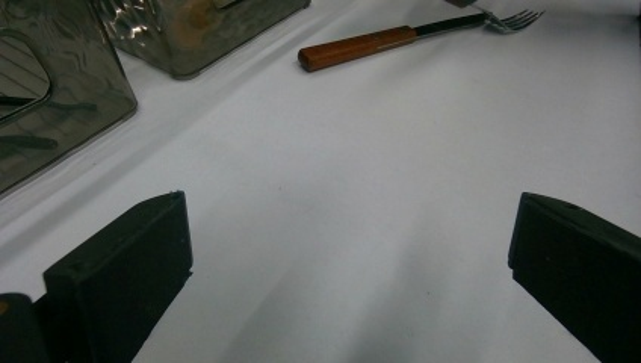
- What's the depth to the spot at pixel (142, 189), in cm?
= 15.6
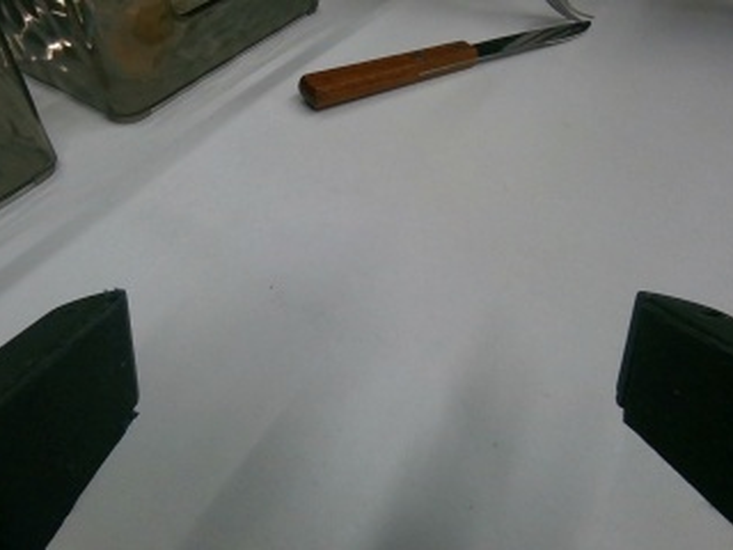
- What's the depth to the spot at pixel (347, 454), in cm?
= 13.1
